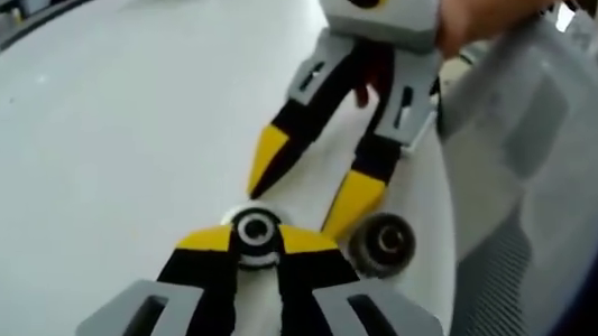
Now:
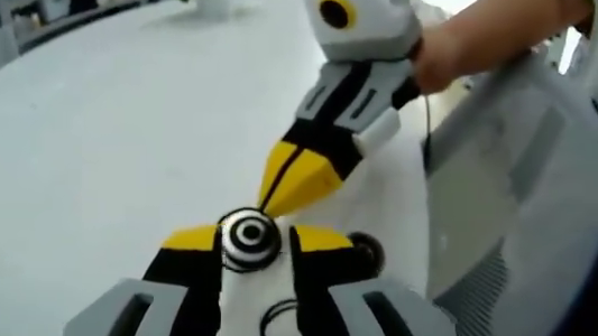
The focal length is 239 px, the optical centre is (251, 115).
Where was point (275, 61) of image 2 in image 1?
[267, 31]
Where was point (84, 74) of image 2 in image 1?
[65, 61]
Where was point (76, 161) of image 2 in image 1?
[58, 158]
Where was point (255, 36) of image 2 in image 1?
[243, 7]
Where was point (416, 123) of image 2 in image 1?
hidden
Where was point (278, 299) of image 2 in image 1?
hidden
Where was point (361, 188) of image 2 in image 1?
hidden
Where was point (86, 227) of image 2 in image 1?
[73, 234]
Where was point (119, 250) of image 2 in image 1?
[111, 258]
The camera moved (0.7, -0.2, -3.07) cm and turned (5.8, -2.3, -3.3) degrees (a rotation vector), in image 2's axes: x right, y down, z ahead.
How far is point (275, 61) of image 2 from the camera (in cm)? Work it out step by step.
In image 1: (267, 31)
Lens distortion: small
Corrected for the turn = (267, 31) rotated by (-5.8, 2.3, 3.3) degrees = (280, 58)
Parallax in x = 280 - 275 = 5 px, too small to triangulate
Depth by eye: about 44.7 cm
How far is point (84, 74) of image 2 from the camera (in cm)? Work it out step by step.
In image 1: (65, 61)
Lens distortion: too large to triangulate
Depth by eye: about 40.3 cm
